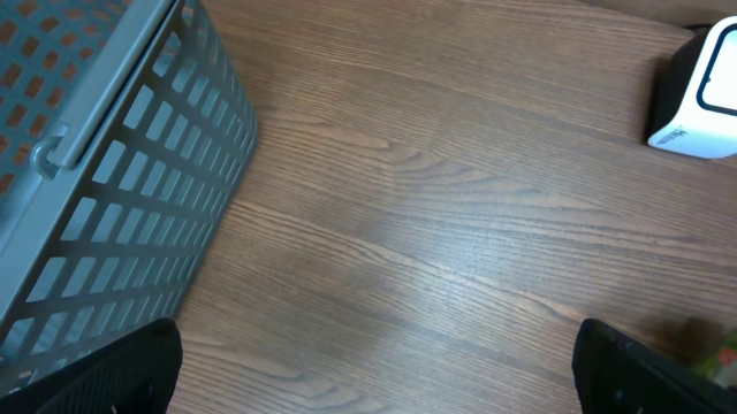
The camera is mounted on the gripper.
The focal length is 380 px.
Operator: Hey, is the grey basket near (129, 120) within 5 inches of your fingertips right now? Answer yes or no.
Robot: No.
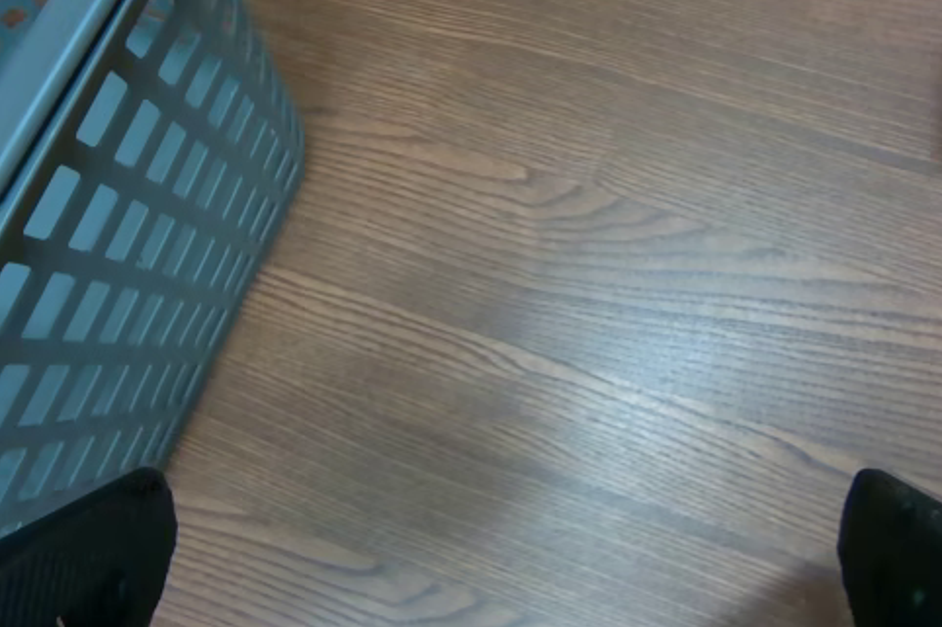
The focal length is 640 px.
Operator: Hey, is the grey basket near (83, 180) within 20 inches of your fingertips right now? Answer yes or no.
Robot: Yes.
